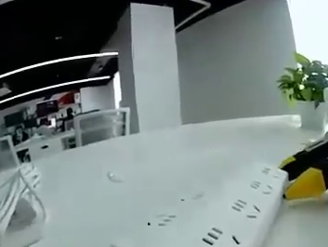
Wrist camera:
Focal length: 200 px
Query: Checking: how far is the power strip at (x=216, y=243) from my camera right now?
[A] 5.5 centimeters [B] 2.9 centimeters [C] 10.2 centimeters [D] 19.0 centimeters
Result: [C] 10.2 centimeters
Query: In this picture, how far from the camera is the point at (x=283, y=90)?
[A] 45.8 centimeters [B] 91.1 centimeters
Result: [B] 91.1 centimeters
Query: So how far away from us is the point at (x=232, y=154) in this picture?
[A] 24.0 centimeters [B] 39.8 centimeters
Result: [B] 39.8 centimeters
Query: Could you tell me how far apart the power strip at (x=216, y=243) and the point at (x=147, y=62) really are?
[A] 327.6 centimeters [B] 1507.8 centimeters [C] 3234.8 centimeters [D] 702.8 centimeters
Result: [A] 327.6 centimeters
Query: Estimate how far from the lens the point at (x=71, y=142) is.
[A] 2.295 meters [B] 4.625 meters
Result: [A] 2.295 meters
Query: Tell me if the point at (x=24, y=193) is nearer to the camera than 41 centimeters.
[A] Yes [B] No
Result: [A] Yes
